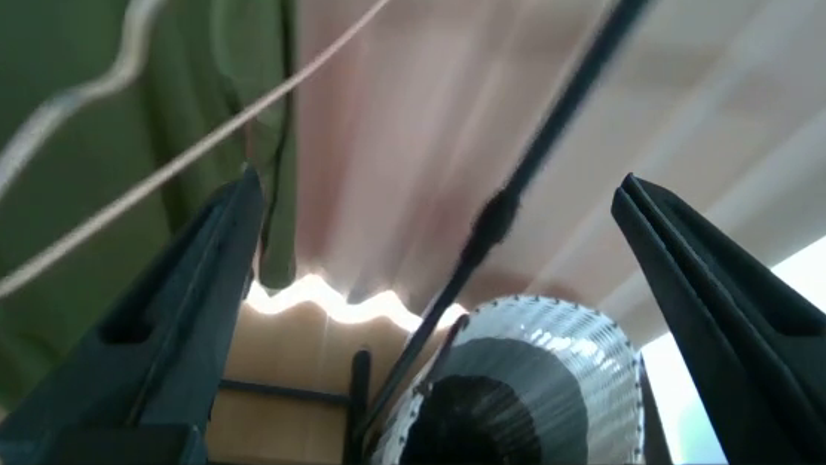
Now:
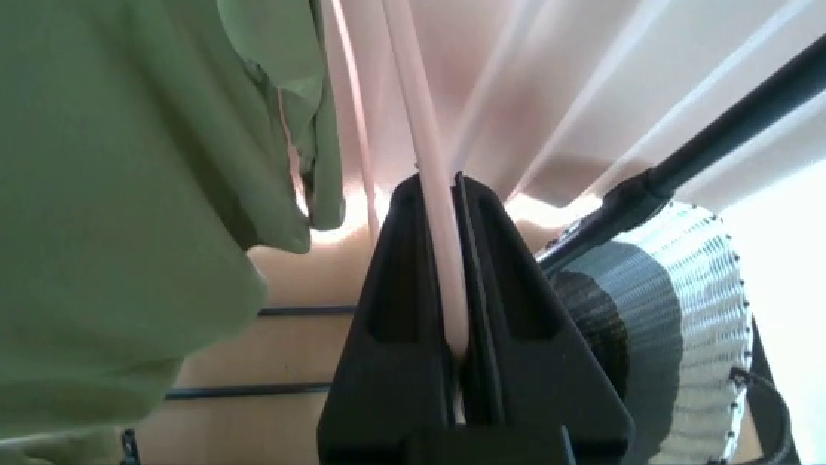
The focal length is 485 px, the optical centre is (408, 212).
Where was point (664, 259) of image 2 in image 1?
[574, 367]
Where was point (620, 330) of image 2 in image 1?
[534, 445]
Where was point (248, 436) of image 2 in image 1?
out of view
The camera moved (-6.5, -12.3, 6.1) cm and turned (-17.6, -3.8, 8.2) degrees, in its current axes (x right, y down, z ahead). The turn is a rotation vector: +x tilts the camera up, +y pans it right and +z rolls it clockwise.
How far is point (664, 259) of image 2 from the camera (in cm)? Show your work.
Match in image 1: (574, 367)
Lens distortion: small
With the camera's turn undone = (574, 367) rotated by (17.6, 3.8, -8.2) degrees = (613, 189)
Shift in y = 189 − 259 = -70 px
Pixels from centre = 189 − 212 = -23 px
Depth = (focal length × move down − pixels from centre × move ahead) / shift = (485 × (-12.3) − (-23) × 6.1) / (-70) = (-5965.5 − (-140.3)) / (-70) = -5825.2 / (-70) = 83.2 cm
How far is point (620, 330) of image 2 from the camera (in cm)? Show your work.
Match in image 1: (534, 445)
Lens distortion: small
With the camera's turn undone = (534, 445) rotated by (17.6, 3.8, -8.2) degrees = (577, 263)
Shift in y = 263 − 330 = -67 px
Pixels from centre = 263 − 212 = 51 px
Depth = (focal length × move down − pixels from centre × move ahead) / shift = (485 × (-12.3) − 51 × 6.1) / (-67) = (-5965.5 − 311.1) / (-67) = -6276.6 / (-67) = 93.7 cm
